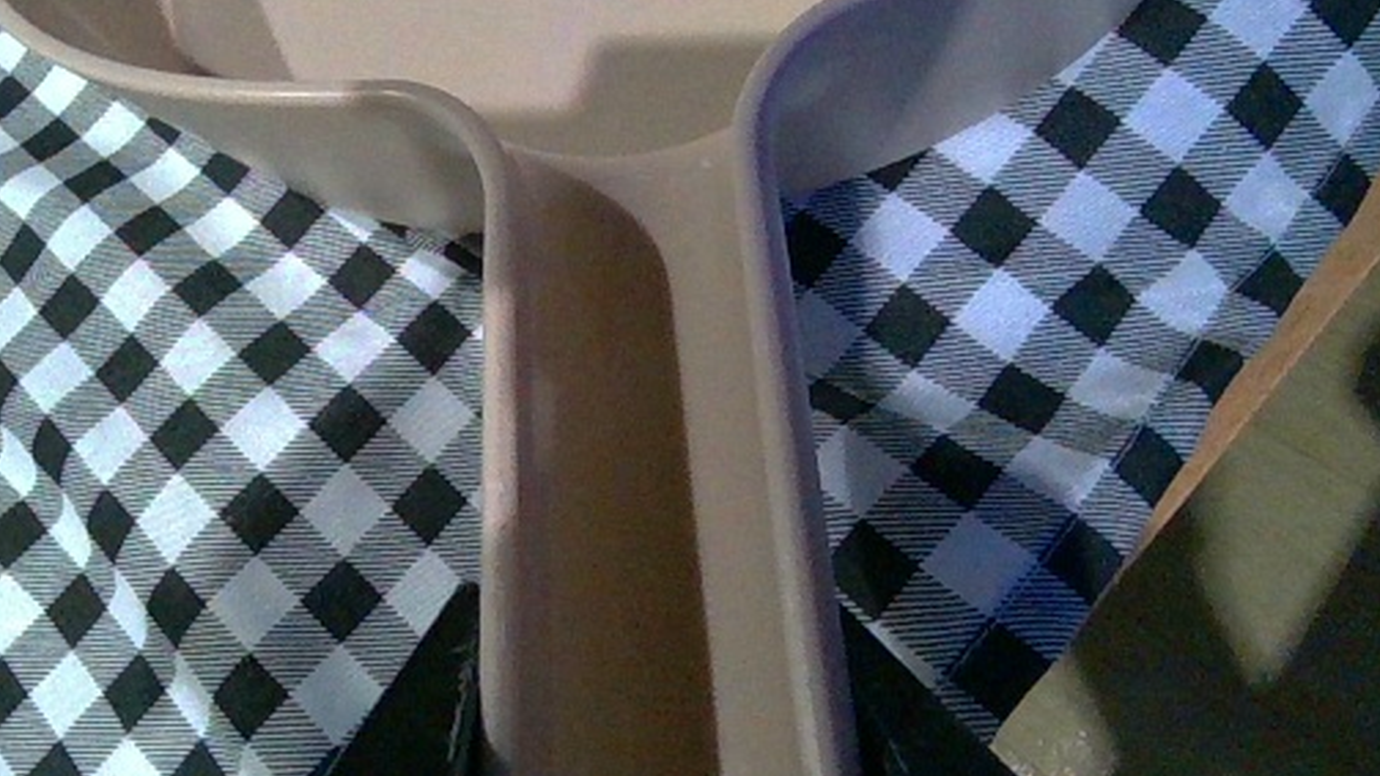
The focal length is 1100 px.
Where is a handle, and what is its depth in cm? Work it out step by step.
Location: (668, 730)
Opposite edges: (484, 582), (827, 582)
Apparent size = 827 − 484 = 343 px
True size ≈ 2.6 cm
Distance from the camera = focal length × true size ÷ apparent size = 1100 × 2.6 ÷ 343 = 8.3 cm
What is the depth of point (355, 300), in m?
0.194
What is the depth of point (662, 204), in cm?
11.3
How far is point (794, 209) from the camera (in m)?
0.178
